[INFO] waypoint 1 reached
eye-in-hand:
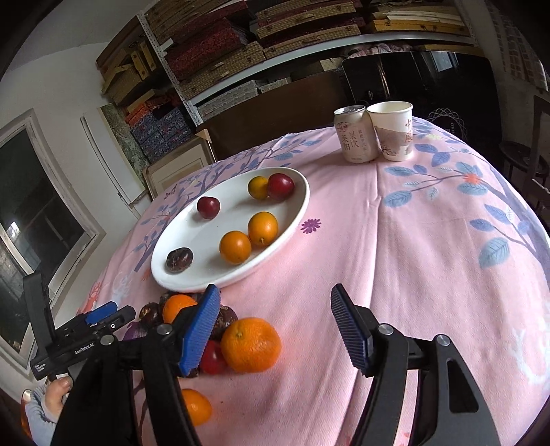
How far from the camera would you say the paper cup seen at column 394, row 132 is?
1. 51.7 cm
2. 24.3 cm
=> 2
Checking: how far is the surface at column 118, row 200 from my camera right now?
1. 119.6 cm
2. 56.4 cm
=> 1
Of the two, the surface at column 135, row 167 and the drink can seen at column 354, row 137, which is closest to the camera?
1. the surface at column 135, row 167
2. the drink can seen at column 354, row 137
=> 2
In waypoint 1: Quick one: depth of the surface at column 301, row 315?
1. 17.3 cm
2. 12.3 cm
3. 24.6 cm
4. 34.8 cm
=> 1
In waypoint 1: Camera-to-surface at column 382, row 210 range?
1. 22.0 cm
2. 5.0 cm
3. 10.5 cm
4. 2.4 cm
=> 1
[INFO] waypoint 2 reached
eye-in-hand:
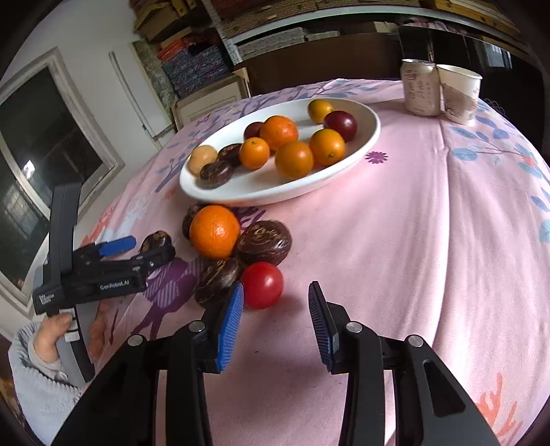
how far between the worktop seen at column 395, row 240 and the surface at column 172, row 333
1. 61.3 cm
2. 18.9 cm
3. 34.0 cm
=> 2
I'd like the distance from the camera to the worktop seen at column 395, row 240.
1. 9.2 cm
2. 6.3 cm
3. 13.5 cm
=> 3
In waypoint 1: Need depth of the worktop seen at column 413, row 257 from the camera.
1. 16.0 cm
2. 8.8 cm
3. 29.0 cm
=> 1
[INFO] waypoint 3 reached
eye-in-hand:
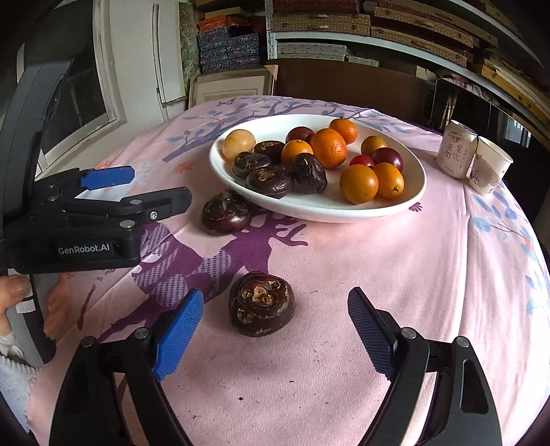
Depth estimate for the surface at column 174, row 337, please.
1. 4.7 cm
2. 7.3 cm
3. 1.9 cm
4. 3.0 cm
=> 2
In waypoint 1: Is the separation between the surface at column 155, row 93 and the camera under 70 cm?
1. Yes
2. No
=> 2
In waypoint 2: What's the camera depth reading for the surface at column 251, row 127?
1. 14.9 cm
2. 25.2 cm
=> 2
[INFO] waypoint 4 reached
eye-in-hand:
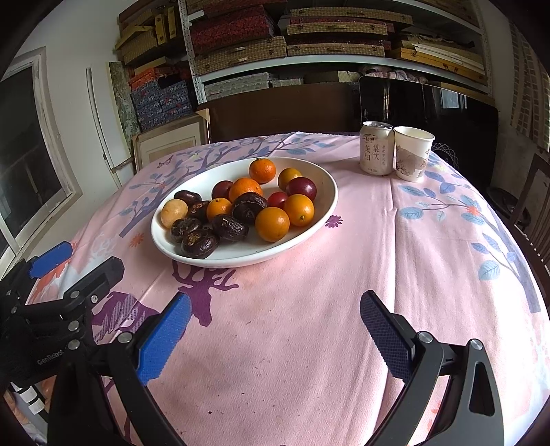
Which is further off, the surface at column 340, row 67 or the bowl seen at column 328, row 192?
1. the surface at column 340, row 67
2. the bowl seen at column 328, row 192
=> 1
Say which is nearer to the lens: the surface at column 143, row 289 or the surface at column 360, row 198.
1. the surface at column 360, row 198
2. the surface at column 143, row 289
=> 2
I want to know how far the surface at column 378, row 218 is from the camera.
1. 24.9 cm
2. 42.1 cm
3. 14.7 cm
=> 1
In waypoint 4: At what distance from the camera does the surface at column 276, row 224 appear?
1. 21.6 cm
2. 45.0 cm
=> 1
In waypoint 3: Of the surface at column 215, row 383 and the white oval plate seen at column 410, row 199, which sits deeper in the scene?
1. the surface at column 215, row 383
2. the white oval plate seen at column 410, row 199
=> 2
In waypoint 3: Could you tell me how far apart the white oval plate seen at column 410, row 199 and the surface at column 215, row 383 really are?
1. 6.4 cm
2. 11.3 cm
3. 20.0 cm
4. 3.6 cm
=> 3
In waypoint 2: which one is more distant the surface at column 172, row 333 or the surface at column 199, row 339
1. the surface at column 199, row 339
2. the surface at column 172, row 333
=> 2
